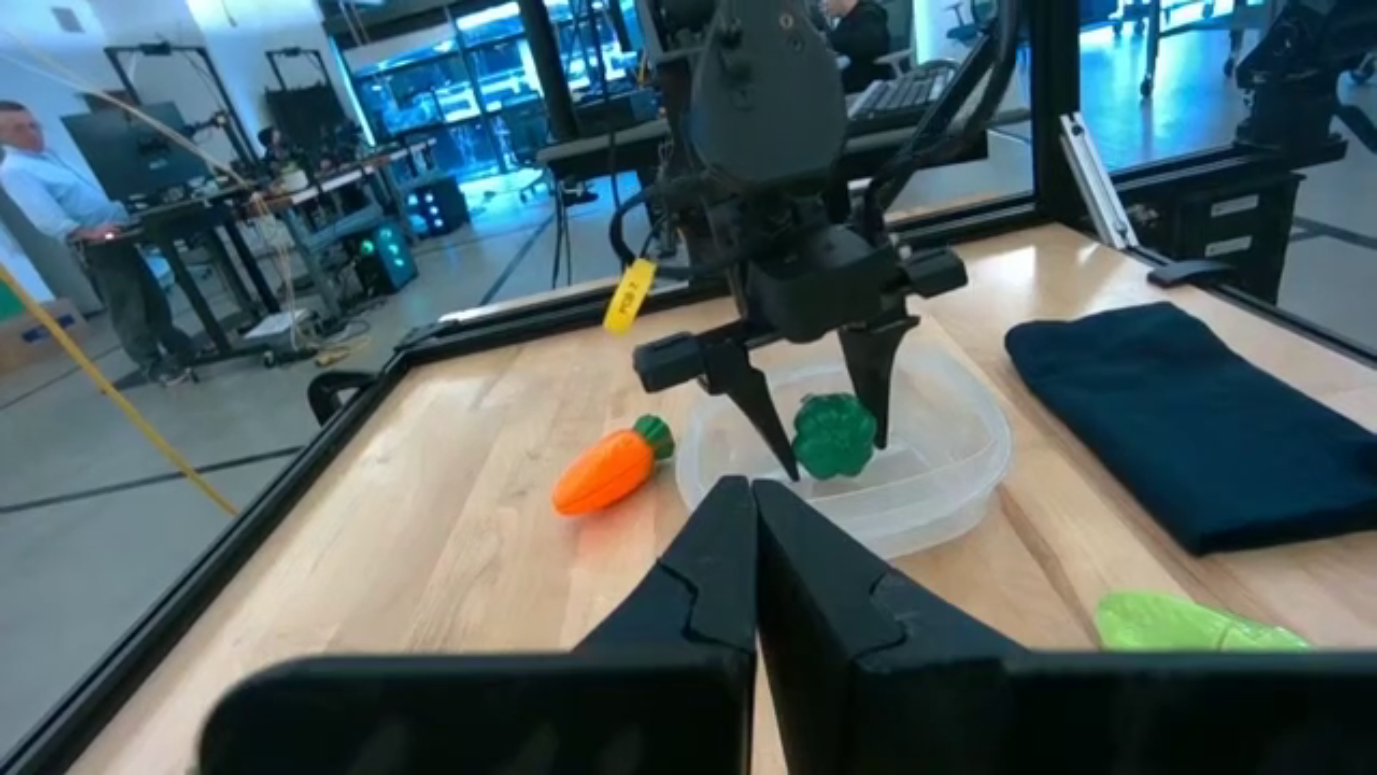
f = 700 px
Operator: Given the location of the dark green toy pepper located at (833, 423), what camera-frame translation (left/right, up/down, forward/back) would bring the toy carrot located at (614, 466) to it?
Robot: right by 12.8 cm, up by 3.0 cm, back by 6.0 cm
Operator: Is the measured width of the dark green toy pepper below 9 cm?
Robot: yep
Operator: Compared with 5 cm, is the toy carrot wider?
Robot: nope
